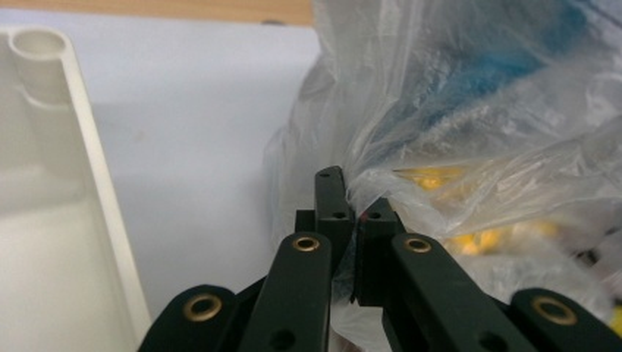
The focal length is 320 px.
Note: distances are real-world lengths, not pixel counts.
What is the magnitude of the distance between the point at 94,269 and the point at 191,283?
0.151 ft

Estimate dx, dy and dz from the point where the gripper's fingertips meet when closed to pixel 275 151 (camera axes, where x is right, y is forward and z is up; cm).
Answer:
(-3.6, 12.0, 2.6)

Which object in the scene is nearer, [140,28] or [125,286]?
[125,286]

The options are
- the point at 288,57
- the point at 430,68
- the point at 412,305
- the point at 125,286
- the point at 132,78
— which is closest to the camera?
the point at 412,305

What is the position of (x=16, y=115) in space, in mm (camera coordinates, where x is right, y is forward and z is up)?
(-130, 140, 27)

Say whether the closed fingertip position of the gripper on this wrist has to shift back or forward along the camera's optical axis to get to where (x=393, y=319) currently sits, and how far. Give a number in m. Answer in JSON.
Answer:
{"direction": "back", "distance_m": 0.040}

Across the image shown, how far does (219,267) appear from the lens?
0.589 ft

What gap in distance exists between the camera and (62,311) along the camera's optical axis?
0.141 meters

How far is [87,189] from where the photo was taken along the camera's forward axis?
0.553 ft

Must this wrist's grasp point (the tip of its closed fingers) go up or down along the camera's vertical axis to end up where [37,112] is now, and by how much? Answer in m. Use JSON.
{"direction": "up", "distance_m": 0.035}

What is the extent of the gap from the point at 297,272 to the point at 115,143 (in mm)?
181

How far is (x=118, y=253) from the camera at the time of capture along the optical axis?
3.63 inches

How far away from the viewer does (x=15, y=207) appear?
0.156m

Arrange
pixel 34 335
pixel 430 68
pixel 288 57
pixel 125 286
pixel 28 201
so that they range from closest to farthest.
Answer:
pixel 125 286 → pixel 430 68 → pixel 34 335 → pixel 28 201 → pixel 288 57

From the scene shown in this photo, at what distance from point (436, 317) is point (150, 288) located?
6.06 inches

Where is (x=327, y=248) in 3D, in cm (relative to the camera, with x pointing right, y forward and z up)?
(0.4, 7.1, -1.6)

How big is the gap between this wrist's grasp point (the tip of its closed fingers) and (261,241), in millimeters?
99

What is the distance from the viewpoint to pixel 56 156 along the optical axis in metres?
0.156

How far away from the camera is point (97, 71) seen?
218 millimetres

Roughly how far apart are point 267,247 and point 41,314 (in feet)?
0.359

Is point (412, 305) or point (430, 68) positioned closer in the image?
point (412, 305)

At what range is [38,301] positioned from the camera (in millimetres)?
141

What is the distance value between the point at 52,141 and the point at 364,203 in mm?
152

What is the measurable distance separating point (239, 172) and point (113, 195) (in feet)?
0.388

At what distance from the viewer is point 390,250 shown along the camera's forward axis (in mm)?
72

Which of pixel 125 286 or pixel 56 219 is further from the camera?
pixel 56 219

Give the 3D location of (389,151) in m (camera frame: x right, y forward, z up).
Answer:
(0.026, 0.108, 0.008)
